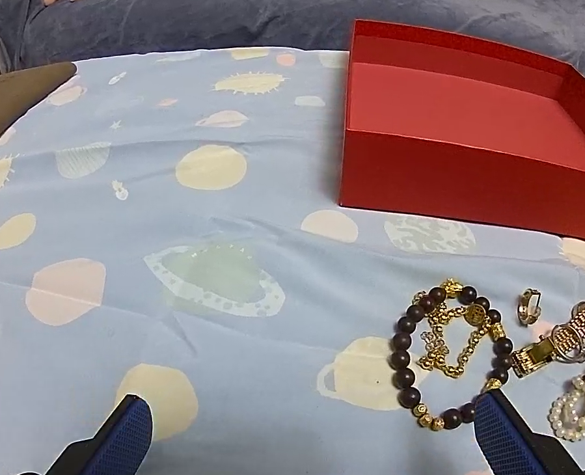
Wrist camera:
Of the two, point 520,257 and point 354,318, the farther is point 520,257.
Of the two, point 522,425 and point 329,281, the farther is point 329,281.
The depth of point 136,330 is 7 inches.
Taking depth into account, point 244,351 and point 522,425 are 4 inches apart.
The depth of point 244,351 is 6 inches.
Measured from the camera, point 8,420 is 5 inches away.
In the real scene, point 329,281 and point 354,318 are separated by 1 inch, point to point.
